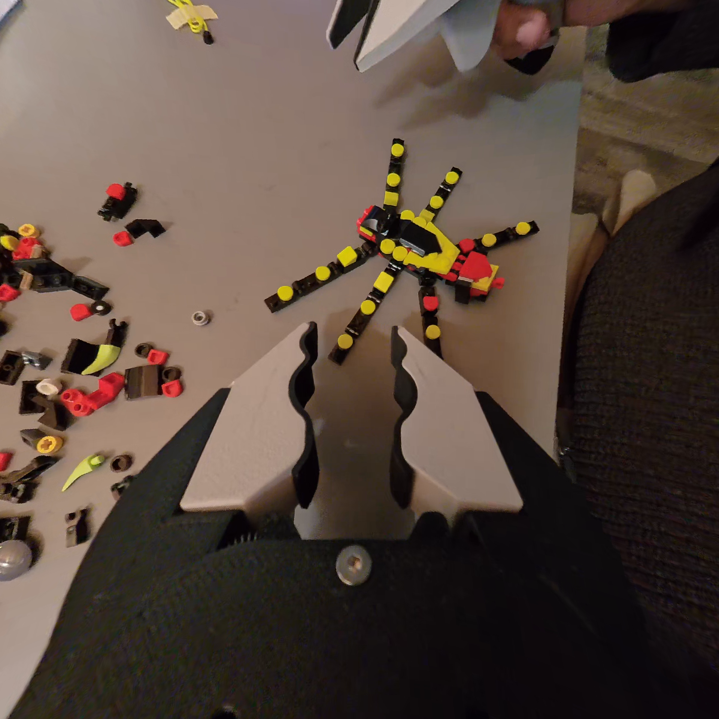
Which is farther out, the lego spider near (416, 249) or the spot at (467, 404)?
I'd go with the lego spider near (416, 249).
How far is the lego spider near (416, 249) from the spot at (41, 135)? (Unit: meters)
approx 0.243 m
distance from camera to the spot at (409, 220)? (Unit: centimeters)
It's about 17.2 cm away.
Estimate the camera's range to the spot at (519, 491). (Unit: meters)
0.066 m, roughly.
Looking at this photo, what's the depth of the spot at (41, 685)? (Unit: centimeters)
Maybe 4.1 cm.
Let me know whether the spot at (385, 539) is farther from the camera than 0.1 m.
Yes.
